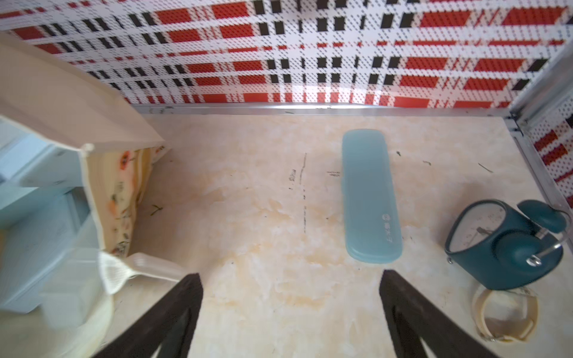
the pencil case real width (centimetres): 7.7
length of the pencil case (centimetres): 21.7
the teal alarm clock/the pencil case farther from lens: pencil case
